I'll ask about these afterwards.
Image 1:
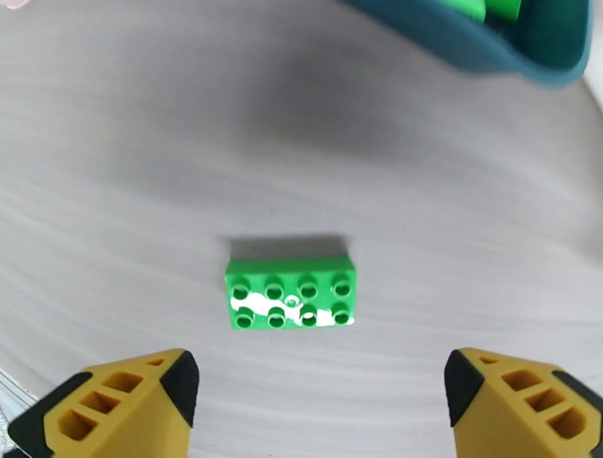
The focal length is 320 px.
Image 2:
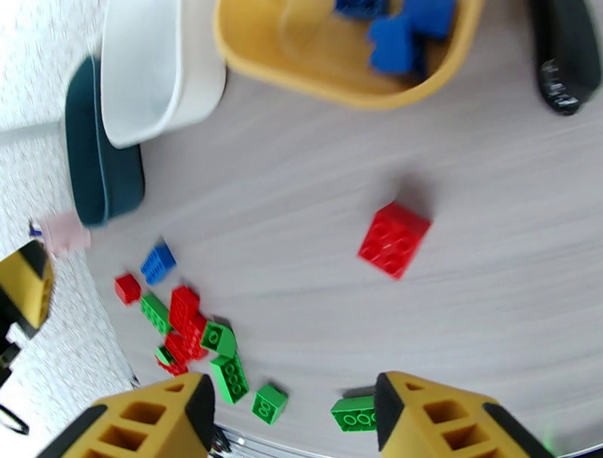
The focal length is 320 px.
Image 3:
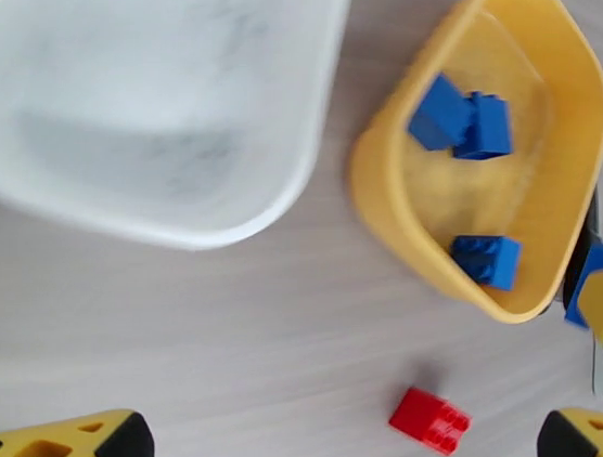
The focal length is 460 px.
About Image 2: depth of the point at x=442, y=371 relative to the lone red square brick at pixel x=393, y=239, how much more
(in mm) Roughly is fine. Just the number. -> 42
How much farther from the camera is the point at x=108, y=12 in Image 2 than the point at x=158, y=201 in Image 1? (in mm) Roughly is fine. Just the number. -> 102
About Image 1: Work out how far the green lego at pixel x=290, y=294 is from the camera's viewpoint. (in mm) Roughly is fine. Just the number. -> 149
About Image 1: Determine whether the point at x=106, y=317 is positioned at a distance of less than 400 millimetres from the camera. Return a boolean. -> True
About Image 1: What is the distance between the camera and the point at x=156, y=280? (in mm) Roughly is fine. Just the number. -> 158
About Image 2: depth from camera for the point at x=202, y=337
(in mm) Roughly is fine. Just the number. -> 346
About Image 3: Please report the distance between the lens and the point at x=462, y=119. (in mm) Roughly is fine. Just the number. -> 273
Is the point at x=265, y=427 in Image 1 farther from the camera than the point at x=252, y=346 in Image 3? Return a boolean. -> False
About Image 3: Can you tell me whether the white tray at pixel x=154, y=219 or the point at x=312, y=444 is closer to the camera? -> white tray at pixel x=154, y=219
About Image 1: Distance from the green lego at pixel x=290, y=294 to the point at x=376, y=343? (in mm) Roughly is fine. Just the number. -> 73
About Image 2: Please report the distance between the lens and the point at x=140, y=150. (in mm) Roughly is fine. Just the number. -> 366
